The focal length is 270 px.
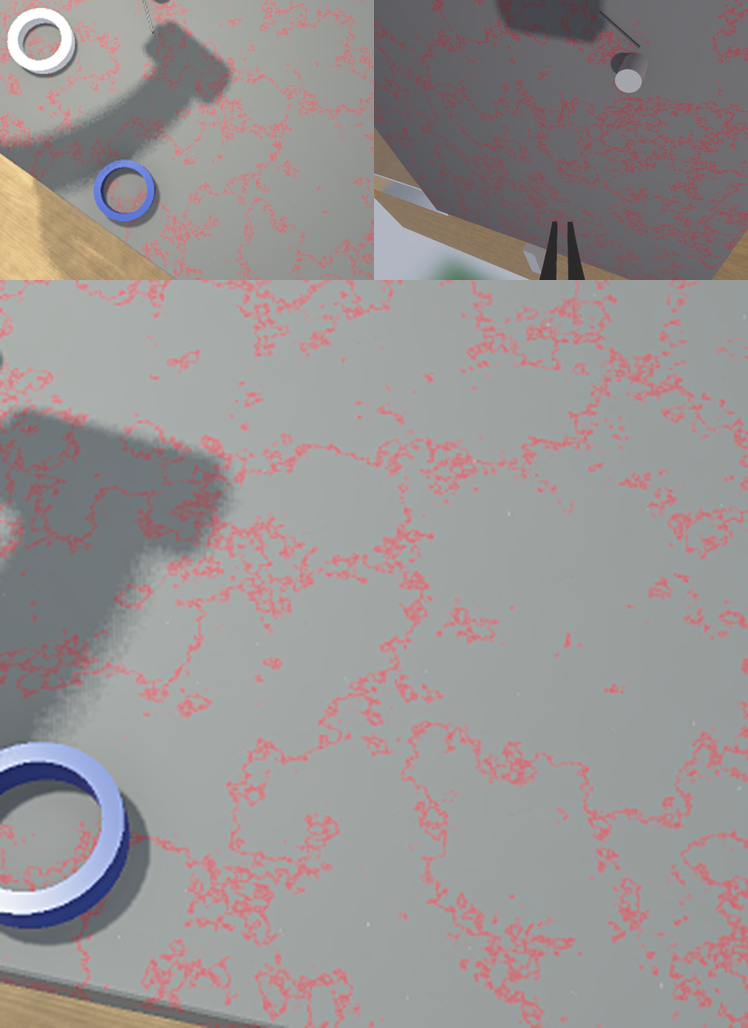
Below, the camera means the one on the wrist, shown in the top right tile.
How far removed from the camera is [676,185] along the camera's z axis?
19.54 inches

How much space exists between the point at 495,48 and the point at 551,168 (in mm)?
291

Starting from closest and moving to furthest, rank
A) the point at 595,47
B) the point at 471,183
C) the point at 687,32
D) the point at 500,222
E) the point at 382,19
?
1. the point at 687,32
2. the point at 595,47
3. the point at 382,19
4. the point at 471,183
5. the point at 500,222

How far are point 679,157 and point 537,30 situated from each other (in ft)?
1.014

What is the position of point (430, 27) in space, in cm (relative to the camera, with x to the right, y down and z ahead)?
(-23.1, -20.0, 47.1)

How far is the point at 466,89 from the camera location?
1.789 ft

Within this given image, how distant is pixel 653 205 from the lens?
0.561m

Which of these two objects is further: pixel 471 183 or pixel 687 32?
pixel 471 183

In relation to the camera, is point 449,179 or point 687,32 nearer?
point 687,32

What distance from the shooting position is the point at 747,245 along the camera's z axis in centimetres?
181.3

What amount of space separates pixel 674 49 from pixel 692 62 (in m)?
0.029

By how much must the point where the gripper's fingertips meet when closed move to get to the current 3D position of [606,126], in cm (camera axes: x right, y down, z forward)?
(8.0, -7.3, 31.2)

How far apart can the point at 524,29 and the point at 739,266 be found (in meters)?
2.396

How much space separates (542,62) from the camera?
0.429 m

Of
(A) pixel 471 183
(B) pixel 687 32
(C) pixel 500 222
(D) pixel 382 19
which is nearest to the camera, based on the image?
(B) pixel 687 32

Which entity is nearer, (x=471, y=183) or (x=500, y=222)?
(x=471, y=183)

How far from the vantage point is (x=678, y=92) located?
375 millimetres

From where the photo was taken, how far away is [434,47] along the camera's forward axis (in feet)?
1.644

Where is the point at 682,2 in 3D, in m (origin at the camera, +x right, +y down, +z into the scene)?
(0.138, -0.157, 0.302)

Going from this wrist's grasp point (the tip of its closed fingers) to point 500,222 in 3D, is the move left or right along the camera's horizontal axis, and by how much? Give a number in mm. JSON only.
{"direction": "left", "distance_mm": 218}

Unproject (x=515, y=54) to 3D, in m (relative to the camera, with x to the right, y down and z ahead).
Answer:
(-0.076, -0.142, 0.440)

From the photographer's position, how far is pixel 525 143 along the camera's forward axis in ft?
1.930

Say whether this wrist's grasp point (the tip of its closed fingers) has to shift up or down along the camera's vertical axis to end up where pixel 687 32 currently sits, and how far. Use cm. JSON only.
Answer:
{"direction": "up", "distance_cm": 18.0}

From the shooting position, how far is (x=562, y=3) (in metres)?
0.354

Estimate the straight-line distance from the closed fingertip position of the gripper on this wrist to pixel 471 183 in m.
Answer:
0.739

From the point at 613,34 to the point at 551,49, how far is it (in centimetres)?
10.0

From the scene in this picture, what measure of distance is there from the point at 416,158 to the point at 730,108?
87.1 cm
